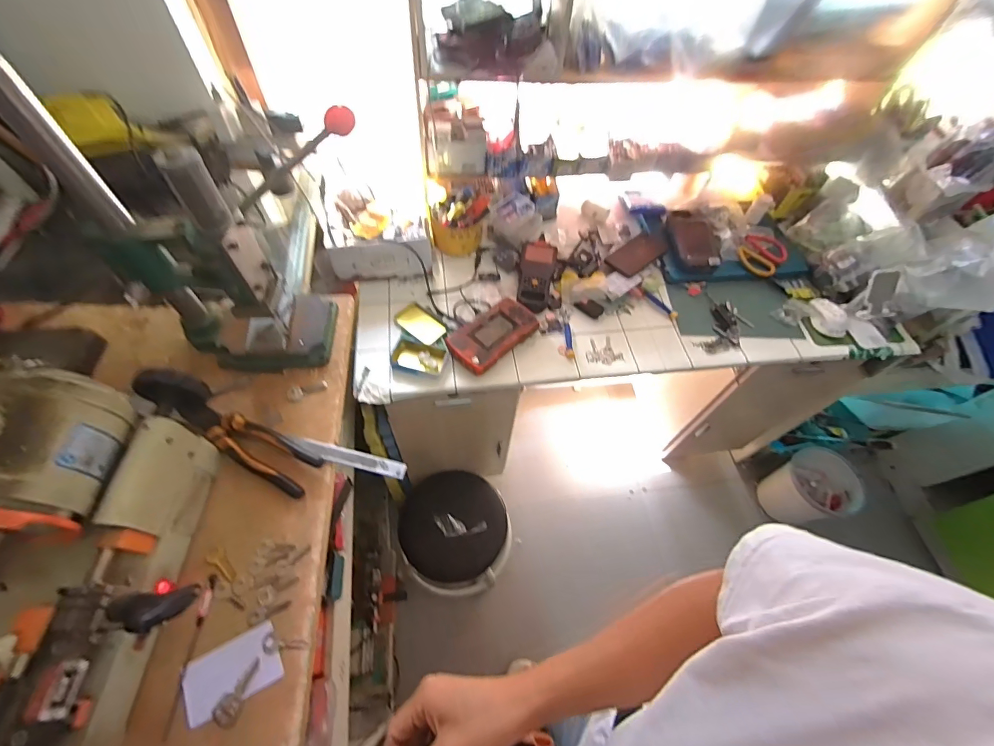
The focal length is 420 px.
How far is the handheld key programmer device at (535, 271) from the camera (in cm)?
91.2
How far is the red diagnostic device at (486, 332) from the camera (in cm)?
82.6
